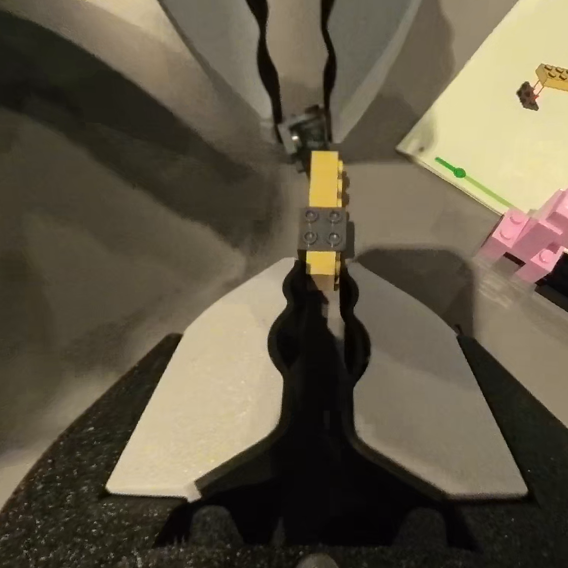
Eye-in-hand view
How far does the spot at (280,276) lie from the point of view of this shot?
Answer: About 11.6 centimeters
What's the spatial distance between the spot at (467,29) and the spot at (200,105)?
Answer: About 13.3 centimeters
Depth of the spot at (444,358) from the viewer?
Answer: About 8.5 centimeters
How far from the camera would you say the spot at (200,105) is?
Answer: About 19.0 centimeters
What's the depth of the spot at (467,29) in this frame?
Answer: About 19.5 centimeters
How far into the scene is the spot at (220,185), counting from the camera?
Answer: About 17.6 centimeters
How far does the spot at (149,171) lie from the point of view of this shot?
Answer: About 18.0 centimeters
